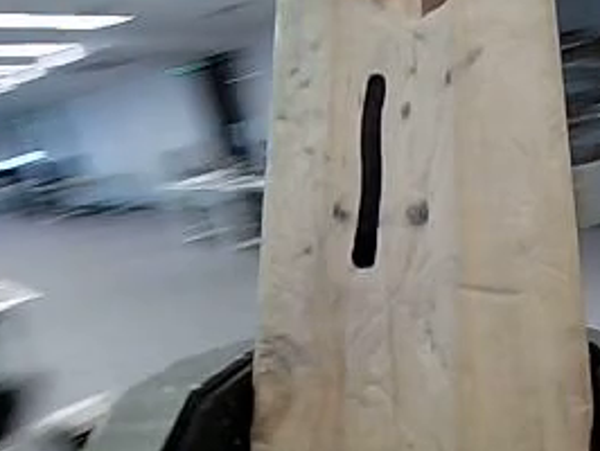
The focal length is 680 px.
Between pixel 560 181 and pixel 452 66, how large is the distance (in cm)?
2.0

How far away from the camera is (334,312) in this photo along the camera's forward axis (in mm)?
79

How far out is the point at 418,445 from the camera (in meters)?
0.070

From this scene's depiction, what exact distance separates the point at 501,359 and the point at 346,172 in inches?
1.18

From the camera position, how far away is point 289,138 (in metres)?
0.090

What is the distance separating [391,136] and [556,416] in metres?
0.039

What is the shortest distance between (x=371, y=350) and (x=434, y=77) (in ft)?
0.115

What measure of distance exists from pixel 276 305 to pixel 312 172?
17 mm

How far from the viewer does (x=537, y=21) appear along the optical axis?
8.7 centimetres

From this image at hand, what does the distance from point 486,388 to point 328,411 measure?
0.018m

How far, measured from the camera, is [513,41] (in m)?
0.086

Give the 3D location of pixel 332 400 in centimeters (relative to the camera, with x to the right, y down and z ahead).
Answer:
(0.4, 2.0, 7.5)

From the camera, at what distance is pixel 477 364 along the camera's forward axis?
0.236 feet

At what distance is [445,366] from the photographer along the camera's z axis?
73 mm

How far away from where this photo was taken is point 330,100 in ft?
0.294

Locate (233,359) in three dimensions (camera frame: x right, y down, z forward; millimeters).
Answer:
(-8, 16, 81)

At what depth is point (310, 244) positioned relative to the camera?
0.083 metres

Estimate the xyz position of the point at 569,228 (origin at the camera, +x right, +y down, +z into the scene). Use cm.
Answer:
(3.2, 0.0, 7.8)
